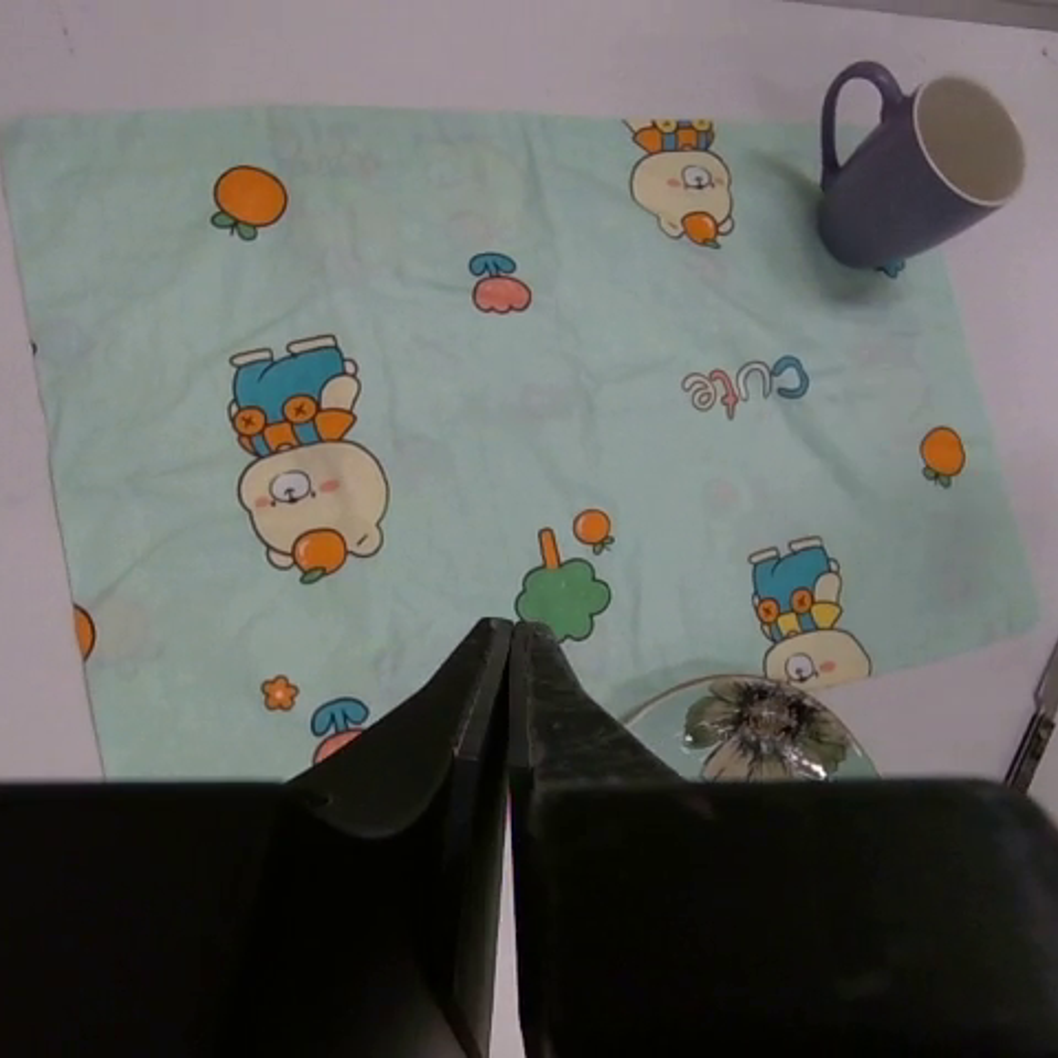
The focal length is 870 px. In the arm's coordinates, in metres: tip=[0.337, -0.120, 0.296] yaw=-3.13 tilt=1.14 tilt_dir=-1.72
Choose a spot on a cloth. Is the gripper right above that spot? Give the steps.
Cloth: at (393, 375)
Spot straight below the gripper: (338, 698)
Error right in the image: about 0.019 m
Error up in the image: about 0.164 m
Image right, in the arm's axes = (cos(yaw), sin(yaw)) = (cos(-3.13), sin(-3.13)) = (-1.000, -0.012)
Image up, in the arm's axes = (-sin(yaw), cos(yaw)) = (0.012, -1.000)
Move = error right * image right + error up * image up = 0.019 * (-1.000, -0.012) + 0.164 * (0.012, -1.000) = (-0.017, -0.164) m
New position = tip + move = (0.337, -0.120) + (-0.017, -0.164) = (0.320, -0.284) m
Distance to move = sqrt((-0.017)^2 + (-0.164)^2) = 0.165 m
Lined up (within 0.02 m)? 0.165 >= 0.02, so no
